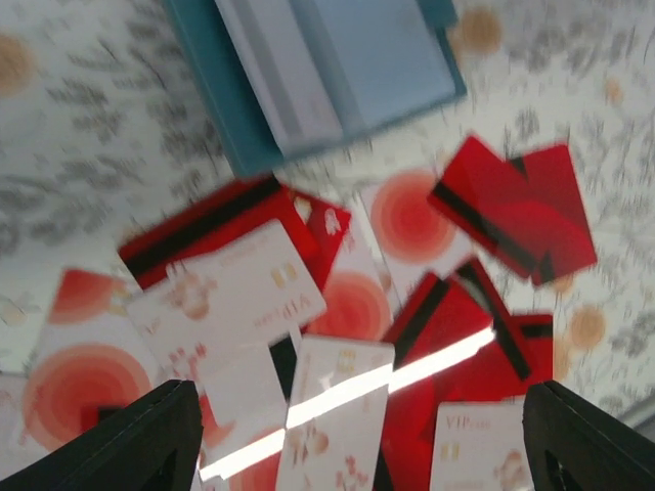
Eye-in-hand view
Give the depth of point (x=313, y=292) relative to the camera.
Answer: Roughly 9.4 inches
What's the range from the camera to point (x=539, y=244)?
Answer: Roughly 10.7 inches
In the actual world, point (x=455, y=426) is how far from point (x=539, y=244)?
Answer: Roughly 4.9 inches
I need the actual distance from point (x=122, y=455) to point (x=313, y=292), not the on-screen one.
Answer: Roughly 6.5 inches
Which is nearest the camera out of point (x=122, y=455) and point (x=455, y=426)?
Answer: Point (x=122, y=455)
Next, the distance between point (x=335, y=300) and point (x=460, y=102).
Answer: Roughly 5.5 inches
